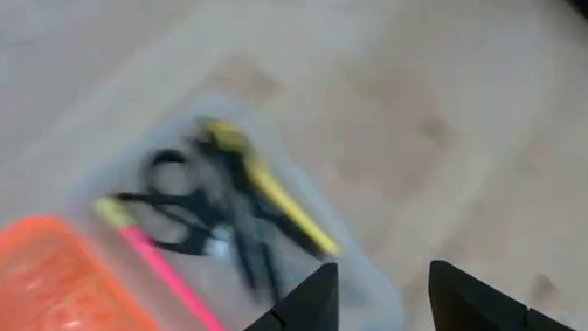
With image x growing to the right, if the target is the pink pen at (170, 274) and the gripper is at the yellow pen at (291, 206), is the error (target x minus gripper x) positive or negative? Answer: Negative.
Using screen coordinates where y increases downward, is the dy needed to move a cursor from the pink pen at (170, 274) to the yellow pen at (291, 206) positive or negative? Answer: Negative.
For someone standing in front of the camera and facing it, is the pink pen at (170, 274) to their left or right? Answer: Right.
